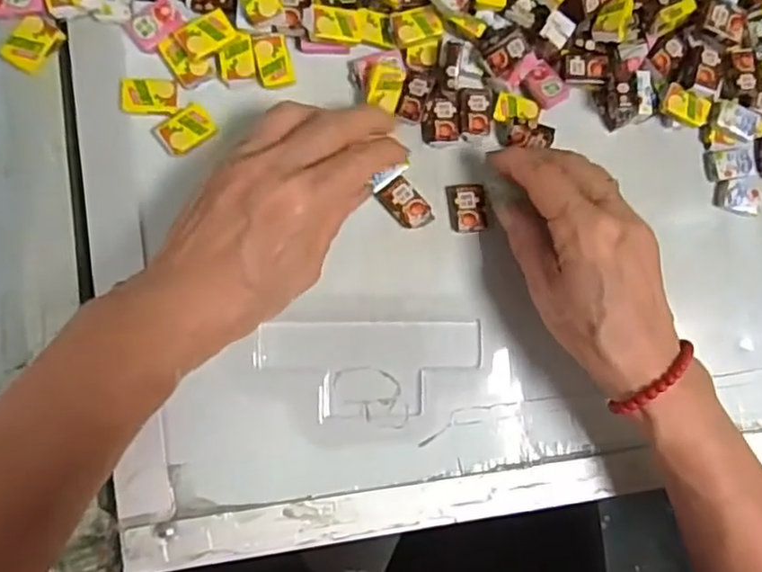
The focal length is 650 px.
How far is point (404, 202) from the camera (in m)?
0.347
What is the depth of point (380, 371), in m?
0.345
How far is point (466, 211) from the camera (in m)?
0.353
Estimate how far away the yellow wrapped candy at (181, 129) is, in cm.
32.7
